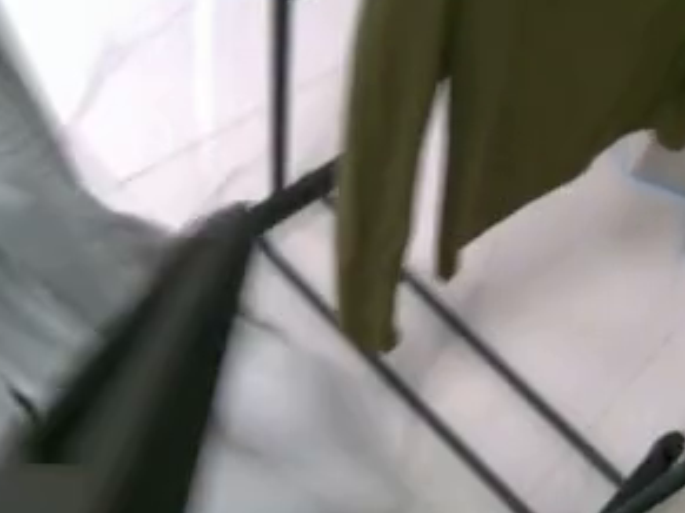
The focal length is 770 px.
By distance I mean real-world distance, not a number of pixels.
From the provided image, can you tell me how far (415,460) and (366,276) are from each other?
0.491 m

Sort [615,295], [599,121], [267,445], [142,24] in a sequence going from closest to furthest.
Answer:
[599,121] < [267,445] < [615,295] < [142,24]

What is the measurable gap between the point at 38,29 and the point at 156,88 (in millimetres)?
249

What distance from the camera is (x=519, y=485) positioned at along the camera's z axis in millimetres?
1070

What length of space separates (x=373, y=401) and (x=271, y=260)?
281mm

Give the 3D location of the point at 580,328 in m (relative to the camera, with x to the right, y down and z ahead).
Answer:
(0.395, 0.119, 1.221)

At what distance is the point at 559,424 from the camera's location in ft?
3.690

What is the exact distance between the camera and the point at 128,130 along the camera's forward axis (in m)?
1.360

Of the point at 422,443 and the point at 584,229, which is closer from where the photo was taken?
the point at 422,443

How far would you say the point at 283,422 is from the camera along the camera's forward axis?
1.104 metres

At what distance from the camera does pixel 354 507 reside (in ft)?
3.434

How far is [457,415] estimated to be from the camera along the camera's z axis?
44.23 inches

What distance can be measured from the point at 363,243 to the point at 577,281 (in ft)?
2.399

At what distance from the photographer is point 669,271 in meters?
1.293

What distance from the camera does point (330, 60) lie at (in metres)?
1.498

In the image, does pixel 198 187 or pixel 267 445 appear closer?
pixel 267 445

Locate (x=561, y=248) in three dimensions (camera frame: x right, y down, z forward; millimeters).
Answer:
(387, -15, 1303)

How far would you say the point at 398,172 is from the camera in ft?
1.908

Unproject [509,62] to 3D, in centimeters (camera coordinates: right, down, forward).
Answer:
(12.7, -14.8, 56.3)

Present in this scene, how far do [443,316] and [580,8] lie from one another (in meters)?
0.706

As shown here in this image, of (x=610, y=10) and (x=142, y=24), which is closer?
(x=610, y=10)

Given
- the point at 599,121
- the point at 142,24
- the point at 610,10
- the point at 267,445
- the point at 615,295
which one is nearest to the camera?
the point at 610,10

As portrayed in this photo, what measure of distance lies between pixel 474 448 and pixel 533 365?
0.172 m
